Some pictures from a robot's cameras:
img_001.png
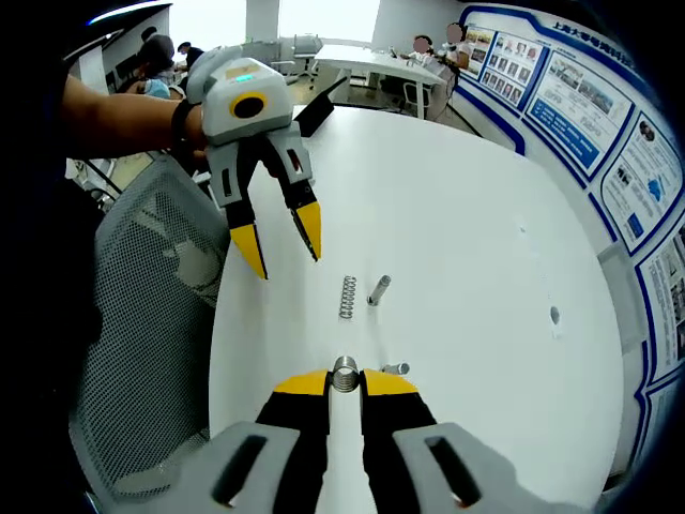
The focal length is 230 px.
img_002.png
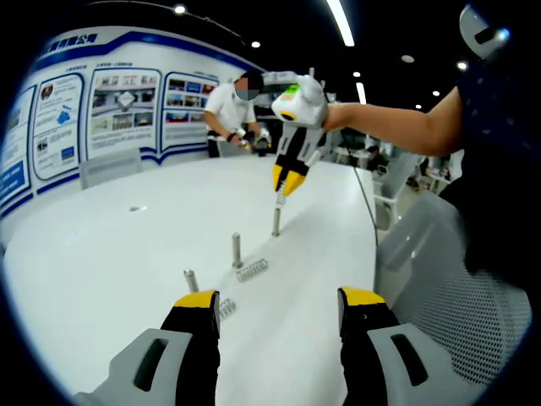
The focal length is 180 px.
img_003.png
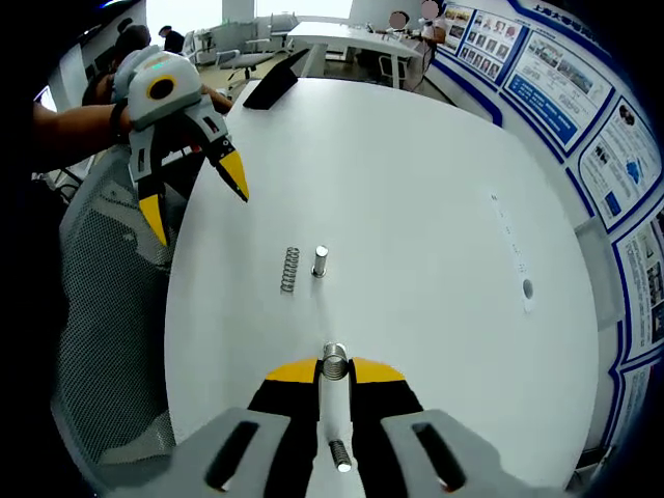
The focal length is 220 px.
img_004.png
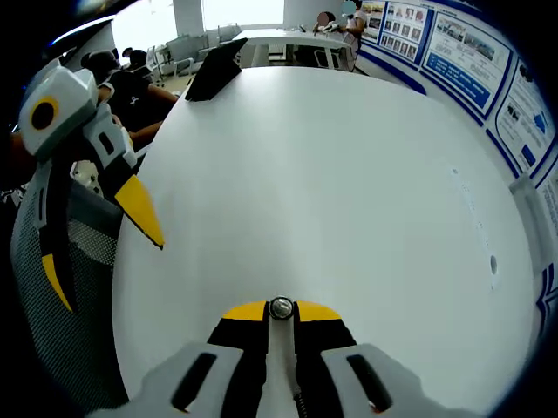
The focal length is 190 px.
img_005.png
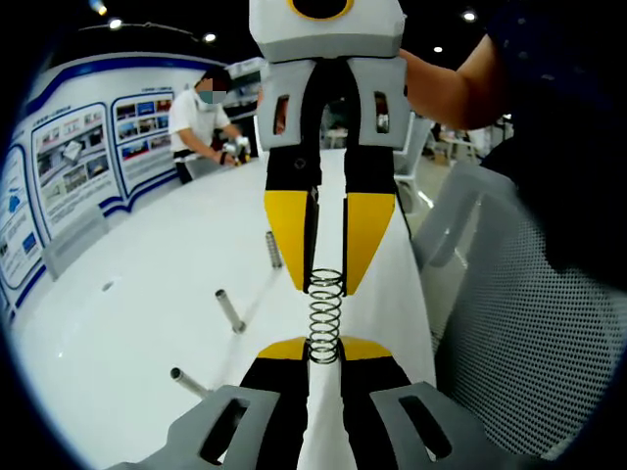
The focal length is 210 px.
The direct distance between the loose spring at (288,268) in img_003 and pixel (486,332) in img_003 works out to 12 inches.
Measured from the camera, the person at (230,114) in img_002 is 50 inches away.
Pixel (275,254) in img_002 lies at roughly 12 inches from the camera.
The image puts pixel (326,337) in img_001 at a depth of 10 inches.
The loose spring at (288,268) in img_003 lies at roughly 10 inches from the camera.
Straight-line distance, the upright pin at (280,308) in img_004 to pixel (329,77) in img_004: 22 inches.
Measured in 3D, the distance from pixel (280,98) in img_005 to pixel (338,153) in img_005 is 51 inches.
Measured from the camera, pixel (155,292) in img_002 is 7 inches away.
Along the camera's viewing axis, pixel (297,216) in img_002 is 18 inches out.
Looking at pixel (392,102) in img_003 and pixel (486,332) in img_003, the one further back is pixel (392,102) in img_003.
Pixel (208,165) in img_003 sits 12 inches from the camera.
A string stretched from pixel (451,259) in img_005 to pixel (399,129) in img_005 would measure 9 inches.
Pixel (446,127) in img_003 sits 19 inches from the camera.
